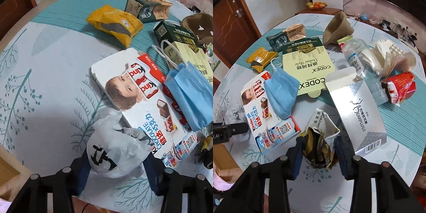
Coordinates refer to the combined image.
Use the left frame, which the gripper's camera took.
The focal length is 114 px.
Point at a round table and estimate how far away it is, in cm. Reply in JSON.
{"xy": [33, 87], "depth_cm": 11.9}
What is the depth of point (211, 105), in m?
0.112
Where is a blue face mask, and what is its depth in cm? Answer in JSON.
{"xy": [192, 98], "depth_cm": 11.6}
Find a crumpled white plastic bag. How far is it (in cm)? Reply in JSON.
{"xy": [115, 152], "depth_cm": 8.2}
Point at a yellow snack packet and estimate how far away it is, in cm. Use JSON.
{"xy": [115, 24], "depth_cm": 11.1}
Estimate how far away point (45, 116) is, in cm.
12.1
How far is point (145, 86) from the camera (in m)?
0.131
